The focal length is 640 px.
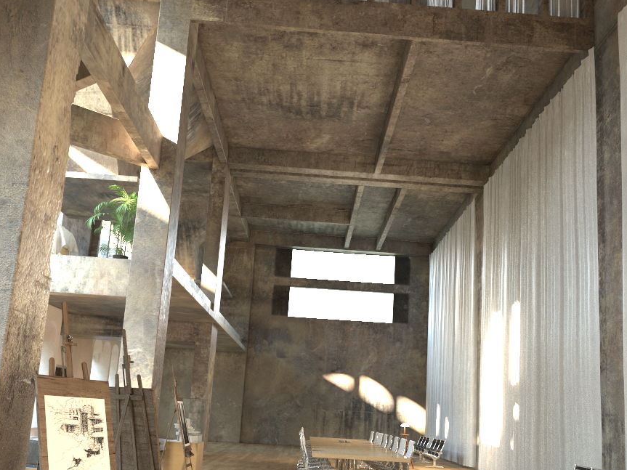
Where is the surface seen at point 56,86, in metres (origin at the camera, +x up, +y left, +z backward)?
(1.15, 2.02, -5.25)

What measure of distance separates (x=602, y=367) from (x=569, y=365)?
1023 mm

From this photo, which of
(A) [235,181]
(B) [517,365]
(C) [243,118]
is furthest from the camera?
(A) [235,181]

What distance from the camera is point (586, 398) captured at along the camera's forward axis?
11.3 metres

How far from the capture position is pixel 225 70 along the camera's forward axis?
15.9m

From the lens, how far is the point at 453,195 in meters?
22.9

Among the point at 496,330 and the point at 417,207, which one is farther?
the point at 417,207

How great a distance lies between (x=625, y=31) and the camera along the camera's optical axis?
11.3m

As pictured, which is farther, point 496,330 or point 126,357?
point 496,330

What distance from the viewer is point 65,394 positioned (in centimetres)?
456

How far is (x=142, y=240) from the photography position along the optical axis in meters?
11.8

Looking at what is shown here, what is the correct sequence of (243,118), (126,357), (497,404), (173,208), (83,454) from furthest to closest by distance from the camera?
(243,118) → (497,404) → (173,208) → (126,357) → (83,454)

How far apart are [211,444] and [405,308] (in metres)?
10.3

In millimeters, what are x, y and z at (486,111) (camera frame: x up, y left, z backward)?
(3175, -4484, -16846)

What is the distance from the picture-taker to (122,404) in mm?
6470

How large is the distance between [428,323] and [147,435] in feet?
73.4

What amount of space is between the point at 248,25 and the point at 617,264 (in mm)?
8265

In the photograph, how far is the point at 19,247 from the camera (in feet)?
15.3

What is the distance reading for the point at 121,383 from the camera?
11068 millimetres

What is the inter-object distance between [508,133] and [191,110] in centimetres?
866

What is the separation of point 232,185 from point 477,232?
8462 mm

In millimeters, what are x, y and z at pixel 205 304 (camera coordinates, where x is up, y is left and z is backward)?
(-1766, 2758, -16283)

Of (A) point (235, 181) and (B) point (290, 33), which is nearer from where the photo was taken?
(B) point (290, 33)
